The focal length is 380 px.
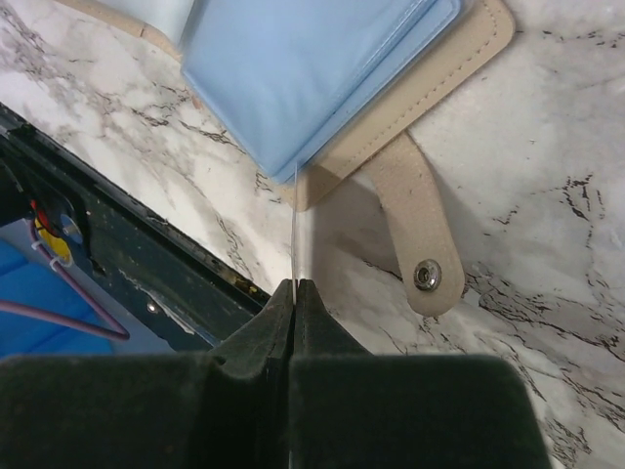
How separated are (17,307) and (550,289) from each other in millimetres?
332

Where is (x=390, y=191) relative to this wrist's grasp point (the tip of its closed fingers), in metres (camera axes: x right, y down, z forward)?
(0.031, -0.035, -0.019)

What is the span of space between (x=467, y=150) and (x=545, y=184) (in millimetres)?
23

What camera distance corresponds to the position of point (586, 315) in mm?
118

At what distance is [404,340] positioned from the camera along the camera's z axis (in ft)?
0.560

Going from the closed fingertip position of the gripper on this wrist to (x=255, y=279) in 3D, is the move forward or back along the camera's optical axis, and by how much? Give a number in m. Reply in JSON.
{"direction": "forward", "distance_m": 0.069}

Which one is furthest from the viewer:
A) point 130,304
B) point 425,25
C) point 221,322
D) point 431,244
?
point 130,304

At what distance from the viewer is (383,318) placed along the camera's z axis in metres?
0.172

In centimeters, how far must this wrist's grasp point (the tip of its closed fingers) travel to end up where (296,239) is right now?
3.6

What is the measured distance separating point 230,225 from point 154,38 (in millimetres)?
94

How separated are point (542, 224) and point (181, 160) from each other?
0.557 feet

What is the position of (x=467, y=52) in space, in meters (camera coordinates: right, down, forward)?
(0.041, -0.049, 0.102)

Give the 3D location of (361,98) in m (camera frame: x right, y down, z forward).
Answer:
(0.014, -0.042, 0.117)

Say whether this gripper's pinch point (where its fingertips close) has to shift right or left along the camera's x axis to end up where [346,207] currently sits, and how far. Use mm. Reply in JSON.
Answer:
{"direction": "right", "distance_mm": 18}

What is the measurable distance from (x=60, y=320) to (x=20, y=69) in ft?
0.602

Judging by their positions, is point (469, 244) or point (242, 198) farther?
point (242, 198)

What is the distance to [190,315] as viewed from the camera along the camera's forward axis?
291mm

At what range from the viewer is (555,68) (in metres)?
0.094

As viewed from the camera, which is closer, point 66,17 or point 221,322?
point 66,17

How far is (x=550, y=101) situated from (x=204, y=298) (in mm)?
234

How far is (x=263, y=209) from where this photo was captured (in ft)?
0.603

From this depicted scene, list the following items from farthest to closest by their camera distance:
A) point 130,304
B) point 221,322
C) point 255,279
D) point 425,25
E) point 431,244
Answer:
point 130,304 → point 221,322 → point 255,279 → point 431,244 → point 425,25

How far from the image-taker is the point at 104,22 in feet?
0.610

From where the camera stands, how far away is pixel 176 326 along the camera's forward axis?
1.030ft

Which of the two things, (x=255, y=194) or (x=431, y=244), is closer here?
(x=431, y=244)

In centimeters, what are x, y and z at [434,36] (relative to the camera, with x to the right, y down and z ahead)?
(3.1, -5.1, 9.8)

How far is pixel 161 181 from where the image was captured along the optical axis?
0.739ft
